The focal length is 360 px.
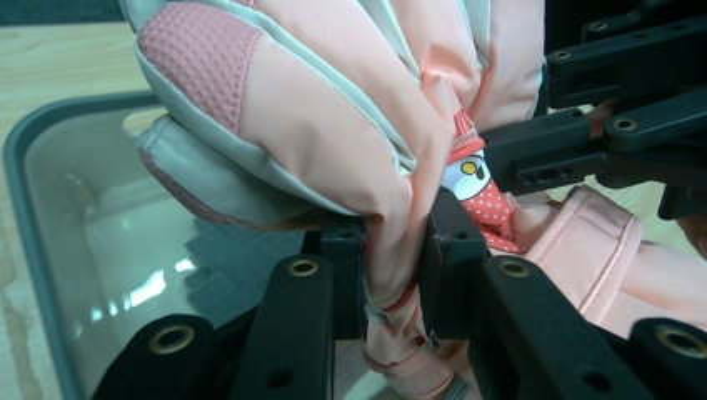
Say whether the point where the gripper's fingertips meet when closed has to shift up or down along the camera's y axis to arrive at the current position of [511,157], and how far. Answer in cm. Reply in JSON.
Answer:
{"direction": "up", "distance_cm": 1.9}

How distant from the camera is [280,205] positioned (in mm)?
82

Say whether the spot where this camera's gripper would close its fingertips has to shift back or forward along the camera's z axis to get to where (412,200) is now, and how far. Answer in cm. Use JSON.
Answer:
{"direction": "back", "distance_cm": 3.0}

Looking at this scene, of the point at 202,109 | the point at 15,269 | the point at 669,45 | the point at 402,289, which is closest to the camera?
the point at 202,109

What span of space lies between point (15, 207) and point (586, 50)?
254mm

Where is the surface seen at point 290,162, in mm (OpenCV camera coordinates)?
(-12, -7, 71)

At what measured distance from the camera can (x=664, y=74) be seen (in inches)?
4.84

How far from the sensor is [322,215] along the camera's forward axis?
86mm

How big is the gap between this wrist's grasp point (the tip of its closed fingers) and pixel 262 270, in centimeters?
18.6

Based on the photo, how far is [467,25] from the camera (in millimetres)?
84

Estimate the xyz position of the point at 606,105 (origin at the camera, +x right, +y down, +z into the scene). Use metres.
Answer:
(0.096, -0.036, 0.136)

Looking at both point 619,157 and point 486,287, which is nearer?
point 486,287

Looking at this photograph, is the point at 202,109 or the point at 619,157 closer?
the point at 202,109

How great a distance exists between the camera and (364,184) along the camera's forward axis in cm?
7.6

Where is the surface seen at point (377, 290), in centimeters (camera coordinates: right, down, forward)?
(0.6, 2.2, 9.0)

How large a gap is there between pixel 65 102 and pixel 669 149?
274 millimetres

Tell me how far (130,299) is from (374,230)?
22.8 cm

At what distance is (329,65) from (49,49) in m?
0.39

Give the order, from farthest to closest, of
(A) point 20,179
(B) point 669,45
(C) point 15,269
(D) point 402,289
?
(C) point 15,269 → (A) point 20,179 → (B) point 669,45 → (D) point 402,289

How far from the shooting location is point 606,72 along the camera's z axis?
0.13 metres

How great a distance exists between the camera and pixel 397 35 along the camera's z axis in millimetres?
79

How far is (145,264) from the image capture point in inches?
9.99

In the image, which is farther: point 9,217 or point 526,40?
point 9,217

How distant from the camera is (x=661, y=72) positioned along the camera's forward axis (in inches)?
4.84

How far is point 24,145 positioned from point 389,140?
0.707 ft

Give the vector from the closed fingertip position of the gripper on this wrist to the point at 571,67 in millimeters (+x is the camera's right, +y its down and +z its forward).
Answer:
(66, -54, 12)

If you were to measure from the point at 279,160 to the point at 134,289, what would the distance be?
22.9 cm
